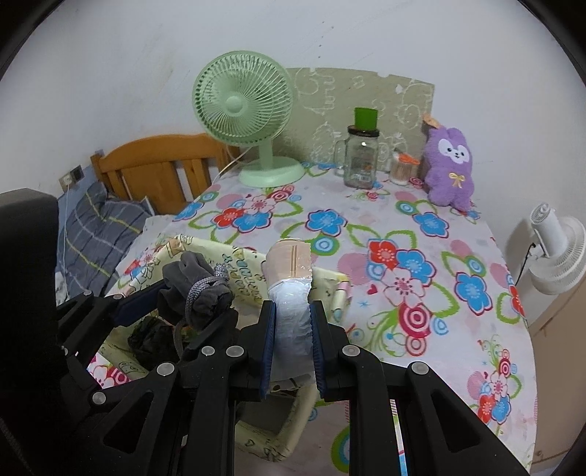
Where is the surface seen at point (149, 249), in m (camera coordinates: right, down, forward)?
(-0.273, -0.003, 0.373)

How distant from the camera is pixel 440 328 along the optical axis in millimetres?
230

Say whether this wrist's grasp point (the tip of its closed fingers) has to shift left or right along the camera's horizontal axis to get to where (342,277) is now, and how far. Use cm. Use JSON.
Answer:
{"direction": "right", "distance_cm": 4.1}

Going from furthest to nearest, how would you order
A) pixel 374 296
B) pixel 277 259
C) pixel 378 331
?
pixel 374 296 → pixel 378 331 → pixel 277 259

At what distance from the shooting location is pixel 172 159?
0.705m

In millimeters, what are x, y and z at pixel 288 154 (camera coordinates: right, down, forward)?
(-9, -288, 633)

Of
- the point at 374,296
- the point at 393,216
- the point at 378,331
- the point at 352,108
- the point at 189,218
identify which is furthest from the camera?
the point at 352,108

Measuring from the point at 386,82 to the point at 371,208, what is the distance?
13.54 inches

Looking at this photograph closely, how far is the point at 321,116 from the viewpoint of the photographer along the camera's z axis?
529 millimetres

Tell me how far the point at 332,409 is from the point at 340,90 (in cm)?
64.1

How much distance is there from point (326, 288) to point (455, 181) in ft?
1.442

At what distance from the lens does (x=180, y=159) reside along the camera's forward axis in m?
0.702

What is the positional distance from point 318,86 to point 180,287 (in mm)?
580

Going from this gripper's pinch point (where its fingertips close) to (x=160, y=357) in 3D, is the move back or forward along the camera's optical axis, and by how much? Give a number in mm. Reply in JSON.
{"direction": "forward", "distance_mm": 22}

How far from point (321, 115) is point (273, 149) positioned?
18.0 centimetres

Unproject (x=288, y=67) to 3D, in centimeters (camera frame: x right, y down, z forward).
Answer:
(-0.6, -48.3, 44.8)

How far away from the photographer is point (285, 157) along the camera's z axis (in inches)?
23.68

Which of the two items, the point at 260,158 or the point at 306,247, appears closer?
the point at 306,247

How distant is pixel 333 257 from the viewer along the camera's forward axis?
0.336 meters

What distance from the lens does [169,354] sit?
5.97 inches

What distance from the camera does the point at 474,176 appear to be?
47.1 cm

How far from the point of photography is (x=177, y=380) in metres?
0.062

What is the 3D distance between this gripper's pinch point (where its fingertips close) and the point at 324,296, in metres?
0.077

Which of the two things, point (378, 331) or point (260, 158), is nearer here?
point (378, 331)

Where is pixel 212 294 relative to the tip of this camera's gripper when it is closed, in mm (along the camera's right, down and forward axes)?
(-51, -9, 6)

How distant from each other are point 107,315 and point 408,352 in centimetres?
28.5
